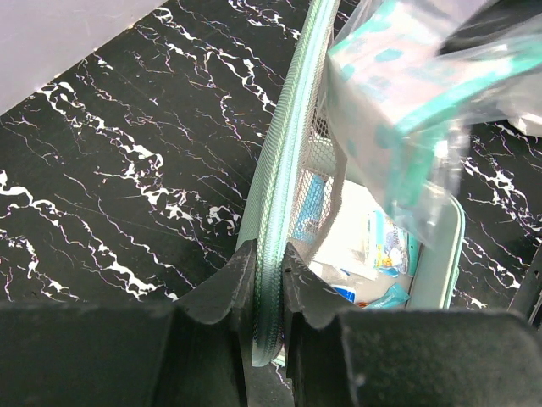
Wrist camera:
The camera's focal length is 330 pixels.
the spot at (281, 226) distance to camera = 12.1cm
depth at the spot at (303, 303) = 8.0cm
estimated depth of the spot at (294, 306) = 7.9cm
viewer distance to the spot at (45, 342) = 3.2cm
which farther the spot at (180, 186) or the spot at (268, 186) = The spot at (180, 186)
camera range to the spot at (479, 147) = 52.4cm
